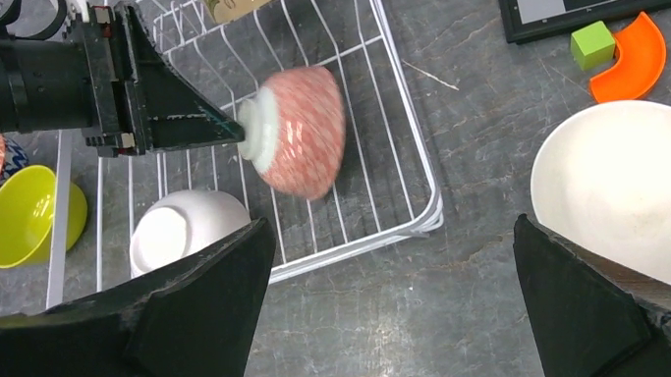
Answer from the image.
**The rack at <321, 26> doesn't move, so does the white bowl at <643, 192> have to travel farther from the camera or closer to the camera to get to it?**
Farther.

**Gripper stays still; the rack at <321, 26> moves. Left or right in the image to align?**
Right.

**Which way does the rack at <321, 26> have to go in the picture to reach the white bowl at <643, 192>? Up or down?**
Down.

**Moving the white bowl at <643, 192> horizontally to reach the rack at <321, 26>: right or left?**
Left.

